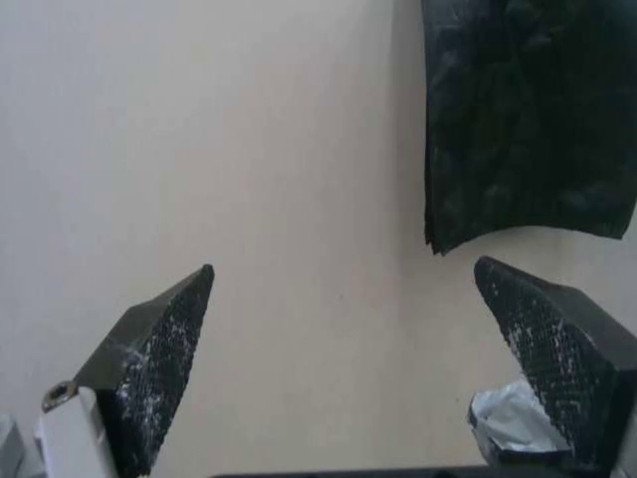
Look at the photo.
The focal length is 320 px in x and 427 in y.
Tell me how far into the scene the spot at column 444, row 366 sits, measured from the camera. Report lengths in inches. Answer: 22.1
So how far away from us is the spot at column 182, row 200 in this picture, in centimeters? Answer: 44.3
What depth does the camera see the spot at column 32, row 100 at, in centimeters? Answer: 41.1
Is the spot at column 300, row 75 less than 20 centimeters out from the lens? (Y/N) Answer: N.
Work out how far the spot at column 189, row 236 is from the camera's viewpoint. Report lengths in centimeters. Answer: 45.4
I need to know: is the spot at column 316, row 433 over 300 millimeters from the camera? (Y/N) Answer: Y.
